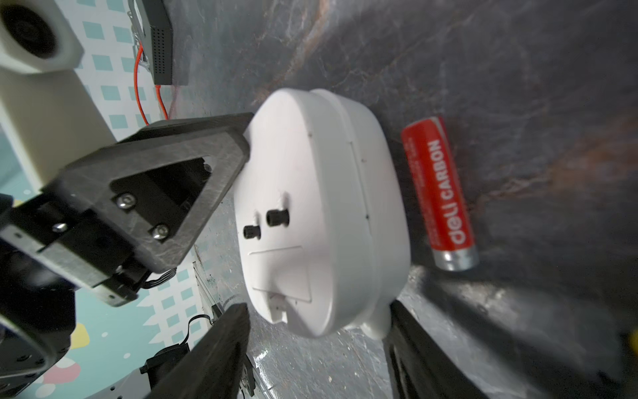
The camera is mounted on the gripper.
depth from camera for the red battery -> Roughly 7.5 cm from the viewpoint.
What's the span of the red battery along its longest direction? -> Somewhere around 5.0 cm.
